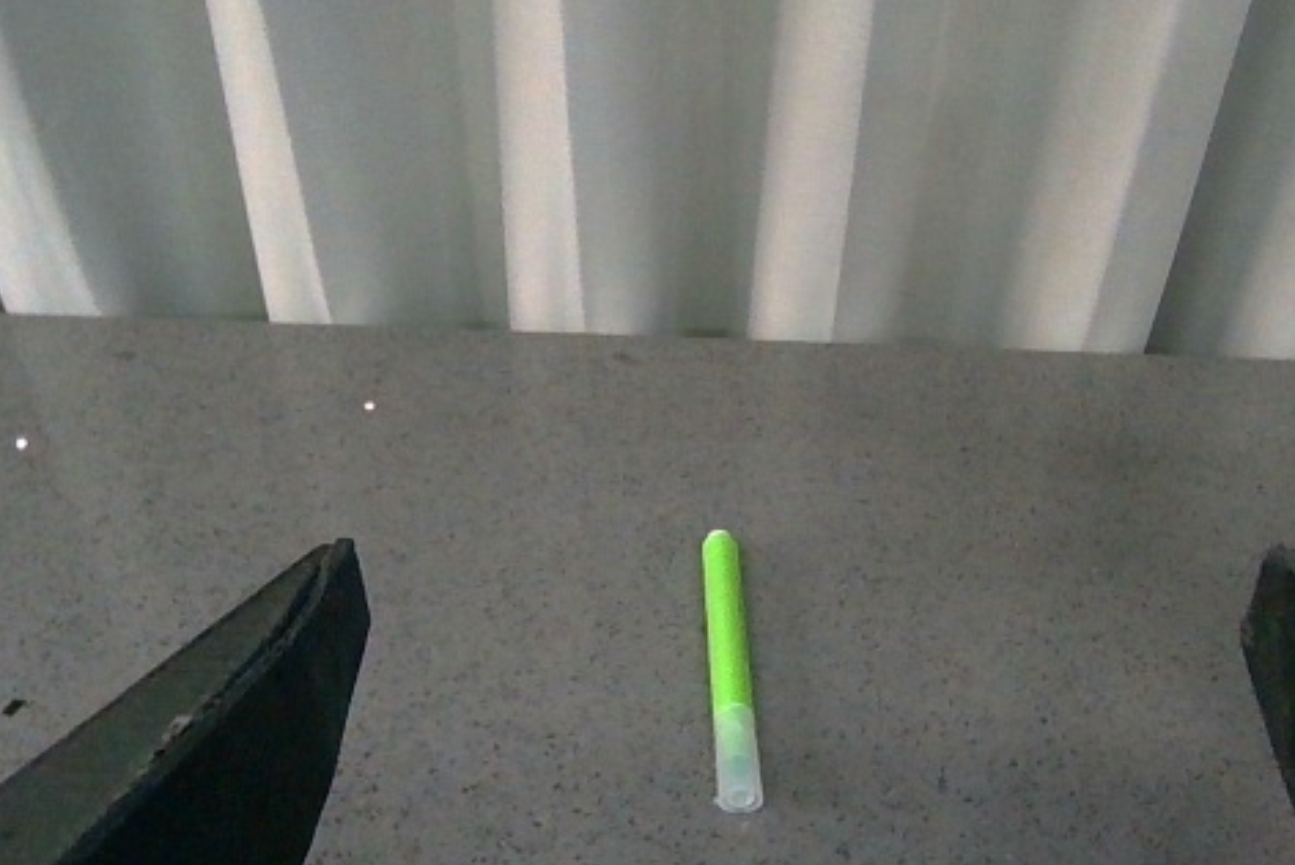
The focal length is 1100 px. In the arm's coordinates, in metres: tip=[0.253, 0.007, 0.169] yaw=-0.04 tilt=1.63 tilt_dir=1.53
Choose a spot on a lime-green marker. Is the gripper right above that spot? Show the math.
Lime-green marker: pixel (725, 605)
Going straight down, the gripper lands: below the picture
Gap right in the picture ≈ 0.010 m
Gap up in the picture ≈ 0.281 m
Picture right, in the arm's axes = (cos(yaw), sin(yaw)) = (cos(-0.04), sin(-0.04)) = (0.999, -0.040)
Picture up, in the arm's axes = (-sin(yaw), cos(yaw)) = (0.040, 0.999)
Move = gap right × picture right + gap up × picture up = 0.010 × (0.999, -0.040) + 0.281 × (0.040, 0.999) = (0.021, 0.280) m
Goal = tip + move = (0.253, 0.007) + (0.021, 0.280) = (0.274, 0.287) m
Distance to move = √(0.021² + 0.280²) = 0.281 m
Lined up (within 0.02 m)? 0.281 ≥ 0.02, so no
